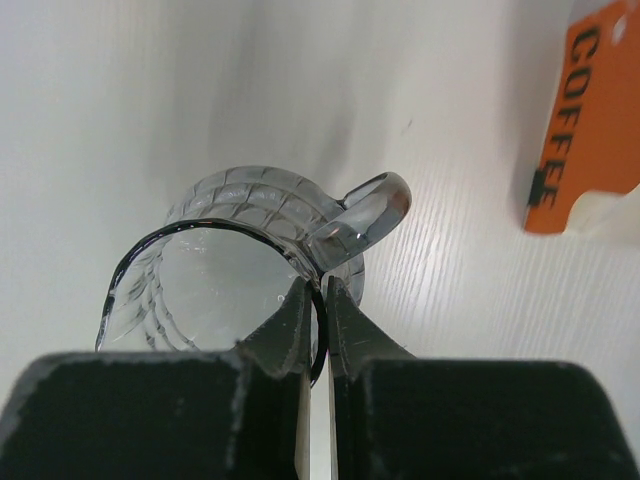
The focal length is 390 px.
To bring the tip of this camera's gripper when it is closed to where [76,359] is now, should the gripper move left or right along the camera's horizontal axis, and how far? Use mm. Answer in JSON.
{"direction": "left", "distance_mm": 21}

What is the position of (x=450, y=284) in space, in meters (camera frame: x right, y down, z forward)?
(0.086, 0.028, 0.266)

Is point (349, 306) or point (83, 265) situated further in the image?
point (83, 265)

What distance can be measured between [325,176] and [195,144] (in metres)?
0.09

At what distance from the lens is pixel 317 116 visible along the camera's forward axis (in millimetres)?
244

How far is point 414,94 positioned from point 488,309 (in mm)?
152

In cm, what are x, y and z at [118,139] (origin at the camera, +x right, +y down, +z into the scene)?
(-13.3, -6.6, 25.0)

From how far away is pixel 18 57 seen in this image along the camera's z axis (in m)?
0.24

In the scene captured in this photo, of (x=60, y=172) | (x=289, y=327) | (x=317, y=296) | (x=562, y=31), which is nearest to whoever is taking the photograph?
(x=289, y=327)

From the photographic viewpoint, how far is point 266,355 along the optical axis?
0.256ft

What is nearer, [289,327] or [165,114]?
[289,327]

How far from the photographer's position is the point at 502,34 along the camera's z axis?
232mm

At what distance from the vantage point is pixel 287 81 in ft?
0.79

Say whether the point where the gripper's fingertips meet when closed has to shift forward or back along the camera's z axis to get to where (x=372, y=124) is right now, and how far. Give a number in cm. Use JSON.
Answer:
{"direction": "forward", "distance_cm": 9.5}

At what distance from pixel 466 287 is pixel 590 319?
9.1cm

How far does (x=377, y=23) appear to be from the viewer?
0.762 feet

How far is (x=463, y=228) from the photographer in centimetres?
25.7

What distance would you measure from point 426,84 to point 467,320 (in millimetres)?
159

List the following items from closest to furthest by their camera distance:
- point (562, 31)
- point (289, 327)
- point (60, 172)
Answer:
point (289, 327), point (562, 31), point (60, 172)

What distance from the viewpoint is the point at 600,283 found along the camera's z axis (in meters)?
0.26

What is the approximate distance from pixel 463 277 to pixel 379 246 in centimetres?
6.1

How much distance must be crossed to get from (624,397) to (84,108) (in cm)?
42.2

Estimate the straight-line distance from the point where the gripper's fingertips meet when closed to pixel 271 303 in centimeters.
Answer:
2.7

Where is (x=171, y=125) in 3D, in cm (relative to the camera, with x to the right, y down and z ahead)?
(-9.7, -7.5, 24.7)

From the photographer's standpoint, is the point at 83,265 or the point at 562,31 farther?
the point at 83,265

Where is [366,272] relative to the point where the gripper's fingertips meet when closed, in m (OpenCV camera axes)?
(0.029, 0.003, 0.115)

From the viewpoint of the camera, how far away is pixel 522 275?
0.864ft
